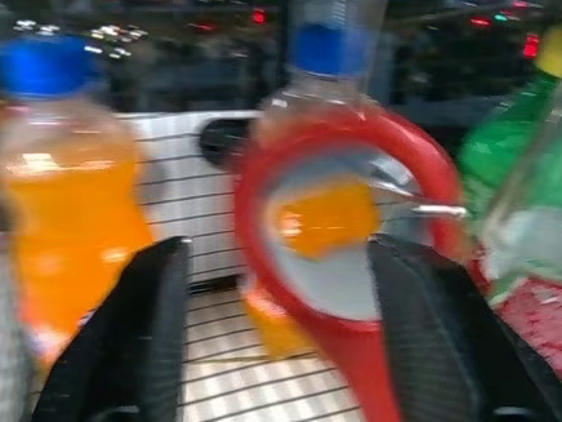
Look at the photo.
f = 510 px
<question>camera to the spot at pixel (47, 318) distance pls
Answer in millimetres. Reply in plain English.</question>
<answer>Depth: 201 mm.</answer>
<question>Along the viewing direction, how far away is the orange soda bottle at (59, 203)? Answer in millimetres. Reply in plain English.</question>
<answer>182 mm or so.</answer>
<question>As seen in the photo, which lies farther from the camera: the spot at pixel (227, 321) or the spot at pixel (98, 174)? Reply in plain English.</question>
<answer>The spot at pixel (227, 321) sits farther back.</answer>
<question>In the actual world, the spot at pixel (47, 318) is how far from the orange soda bottle at (59, 203)? Answer in millimetres. Reply in plain English.</question>
<answer>It's about 52 mm.</answer>
